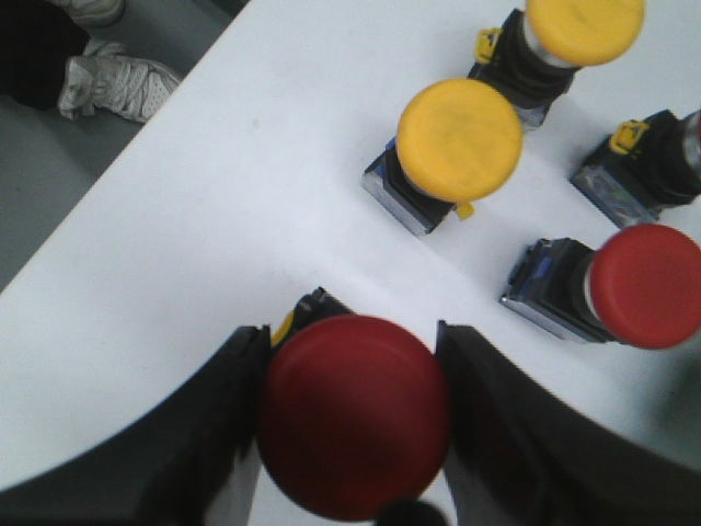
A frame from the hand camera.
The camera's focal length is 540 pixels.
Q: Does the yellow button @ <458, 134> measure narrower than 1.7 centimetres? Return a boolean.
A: False
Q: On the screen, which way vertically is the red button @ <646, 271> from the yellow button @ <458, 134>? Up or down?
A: Down.
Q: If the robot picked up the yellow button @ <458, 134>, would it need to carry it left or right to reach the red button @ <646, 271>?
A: Right.
